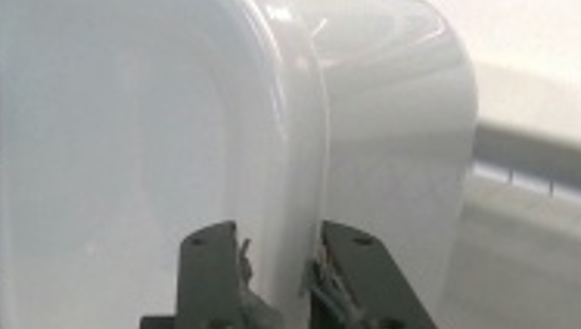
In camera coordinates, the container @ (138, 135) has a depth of 14.4 cm.
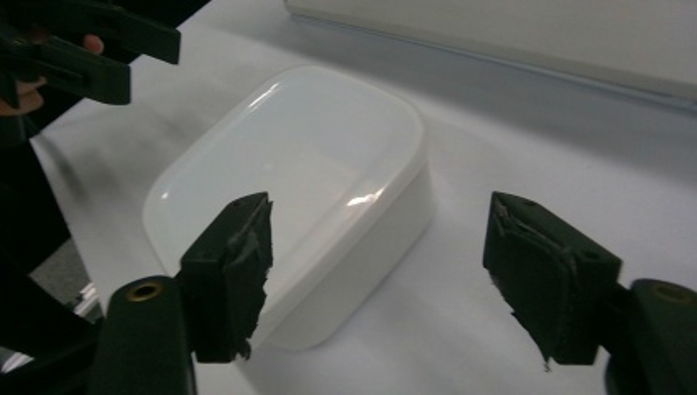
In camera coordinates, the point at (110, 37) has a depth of 24.0 cm.
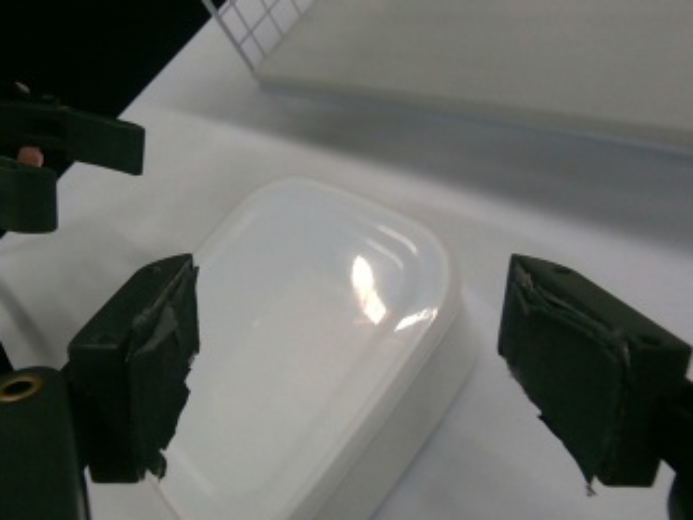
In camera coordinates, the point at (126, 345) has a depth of 6.2 cm.
